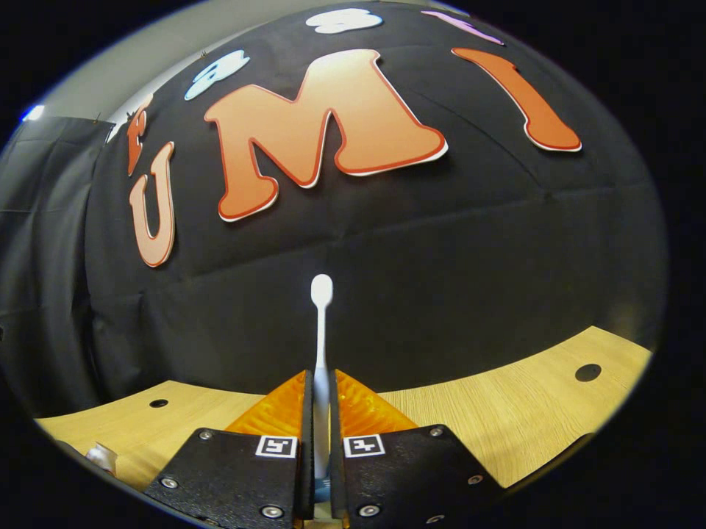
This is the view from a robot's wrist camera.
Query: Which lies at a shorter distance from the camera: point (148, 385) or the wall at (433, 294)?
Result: wall at (433, 294)
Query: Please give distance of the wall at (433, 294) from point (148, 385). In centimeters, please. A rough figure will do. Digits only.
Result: 79
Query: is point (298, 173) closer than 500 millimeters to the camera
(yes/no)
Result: Yes.
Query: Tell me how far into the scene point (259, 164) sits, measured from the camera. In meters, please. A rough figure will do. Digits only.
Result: 0.31
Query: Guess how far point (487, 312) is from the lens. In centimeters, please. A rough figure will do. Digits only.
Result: 29
